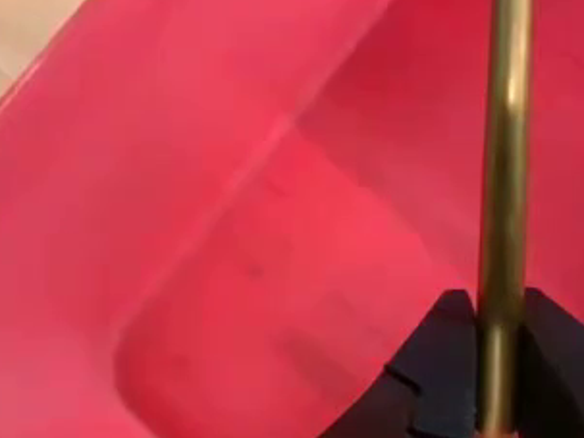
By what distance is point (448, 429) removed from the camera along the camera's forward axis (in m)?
0.06

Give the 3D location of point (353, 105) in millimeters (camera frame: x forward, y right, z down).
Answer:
(160, 16, -29)

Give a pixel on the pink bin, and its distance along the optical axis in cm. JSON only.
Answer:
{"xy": [189, 251], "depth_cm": 16.9}

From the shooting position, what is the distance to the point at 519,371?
7.9 cm

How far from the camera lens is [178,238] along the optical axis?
0.17 metres

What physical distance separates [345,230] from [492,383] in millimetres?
76

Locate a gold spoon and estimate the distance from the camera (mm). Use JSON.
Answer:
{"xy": [513, 95], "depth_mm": 86}

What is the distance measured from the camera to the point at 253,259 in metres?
0.16

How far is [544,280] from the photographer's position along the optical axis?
0.14 metres

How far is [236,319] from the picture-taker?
6.40 inches

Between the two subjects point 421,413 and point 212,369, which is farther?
point 212,369

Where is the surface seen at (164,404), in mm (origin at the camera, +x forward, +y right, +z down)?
(165, -30, 46)

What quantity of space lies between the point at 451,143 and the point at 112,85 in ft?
0.31

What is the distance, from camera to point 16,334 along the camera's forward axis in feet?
0.59

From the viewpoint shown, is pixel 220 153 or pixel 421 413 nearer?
pixel 421 413

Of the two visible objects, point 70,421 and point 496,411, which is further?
point 70,421

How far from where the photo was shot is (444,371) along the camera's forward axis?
0.07 m

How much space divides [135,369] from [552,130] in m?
0.12

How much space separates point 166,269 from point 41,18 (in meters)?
0.08
